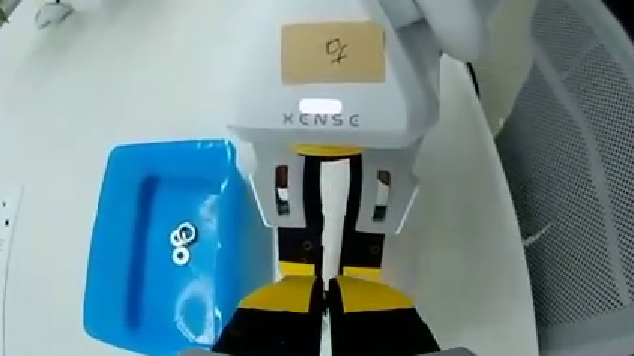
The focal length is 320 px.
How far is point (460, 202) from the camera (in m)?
0.26
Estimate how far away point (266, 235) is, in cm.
25.0
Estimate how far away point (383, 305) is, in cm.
8.2
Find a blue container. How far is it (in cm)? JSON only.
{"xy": [164, 289], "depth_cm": 22.0}
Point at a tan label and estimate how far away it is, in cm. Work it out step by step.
Location: (325, 50)
Opposite edges: (281, 53), (383, 51)
Size in pixels = √((383 − 281)² + (53 − 51)²) = 102 px
Physical size ≈ 2.5 cm
Distance from the camera = focal length × physical size ÷ size in pixels = 320 × 2.5 ÷ 102 = 7.8 cm
